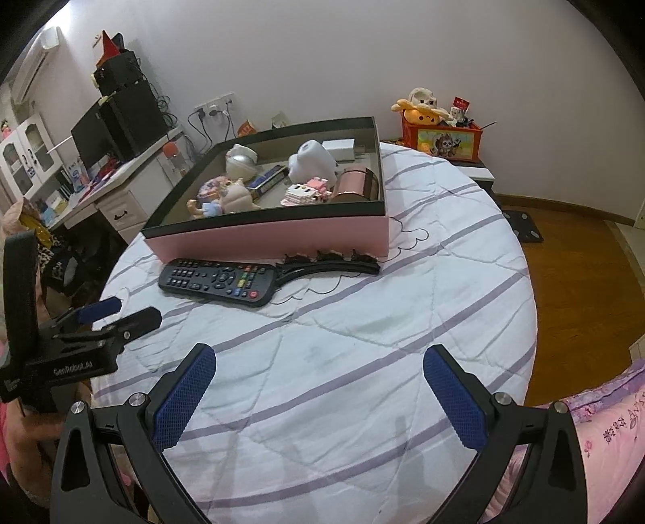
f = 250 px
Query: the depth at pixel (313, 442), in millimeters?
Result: 132 mm
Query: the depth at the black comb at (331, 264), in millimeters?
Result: 215 mm
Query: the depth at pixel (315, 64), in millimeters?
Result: 788 mm
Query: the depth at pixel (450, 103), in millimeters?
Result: 825 mm
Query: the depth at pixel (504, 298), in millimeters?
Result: 161 mm
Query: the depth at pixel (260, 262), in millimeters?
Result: 244 mm
